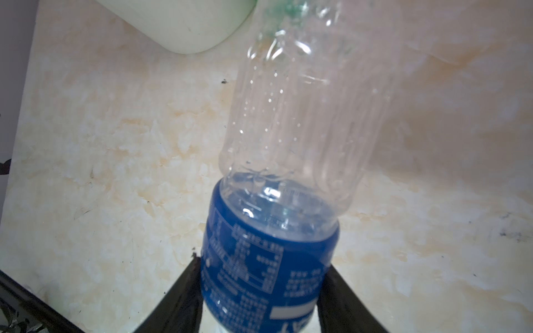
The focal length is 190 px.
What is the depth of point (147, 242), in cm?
28.6
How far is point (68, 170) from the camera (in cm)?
36.1
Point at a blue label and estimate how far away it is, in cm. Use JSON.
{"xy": [263, 273], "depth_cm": 6.3}
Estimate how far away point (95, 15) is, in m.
0.366
